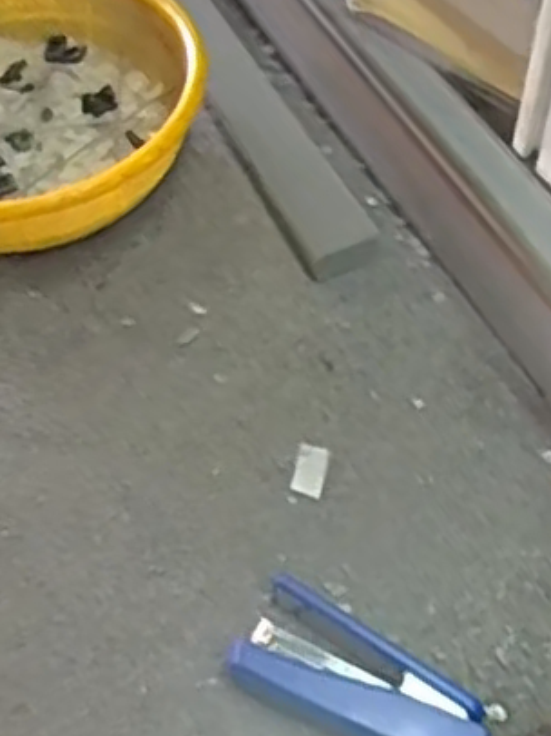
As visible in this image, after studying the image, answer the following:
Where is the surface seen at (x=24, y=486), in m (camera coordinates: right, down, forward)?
(-0.128, 0.059, 0.564)

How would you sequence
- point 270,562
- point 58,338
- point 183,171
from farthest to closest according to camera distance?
1. point 183,171
2. point 58,338
3. point 270,562

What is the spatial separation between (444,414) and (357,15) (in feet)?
0.817

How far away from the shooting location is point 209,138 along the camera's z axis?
696 mm

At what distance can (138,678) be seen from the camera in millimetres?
513

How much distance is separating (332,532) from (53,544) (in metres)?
0.138

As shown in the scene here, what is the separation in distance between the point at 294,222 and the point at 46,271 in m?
0.152

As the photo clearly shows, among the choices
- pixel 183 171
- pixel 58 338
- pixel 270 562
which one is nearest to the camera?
pixel 270 562

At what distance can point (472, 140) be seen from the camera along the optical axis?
0.619 meters

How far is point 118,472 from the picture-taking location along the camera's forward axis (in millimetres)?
571

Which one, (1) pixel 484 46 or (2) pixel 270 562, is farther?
(1) pixel 484 46

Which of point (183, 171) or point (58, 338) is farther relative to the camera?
point (183, 171)

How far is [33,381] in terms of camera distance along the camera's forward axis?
599mm

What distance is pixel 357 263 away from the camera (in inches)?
25.30

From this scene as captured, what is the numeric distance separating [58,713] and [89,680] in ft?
0.061

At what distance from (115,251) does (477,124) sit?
0.227m

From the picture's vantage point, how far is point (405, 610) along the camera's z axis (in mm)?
529

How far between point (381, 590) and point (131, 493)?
0.439 ft

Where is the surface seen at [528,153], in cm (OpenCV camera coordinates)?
(13.9, -11.9, 58.9)

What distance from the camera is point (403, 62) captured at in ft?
2.094

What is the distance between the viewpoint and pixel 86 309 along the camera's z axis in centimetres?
62.7

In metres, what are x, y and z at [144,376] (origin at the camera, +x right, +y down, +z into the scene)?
(-0.073, 0.003, 0.605)
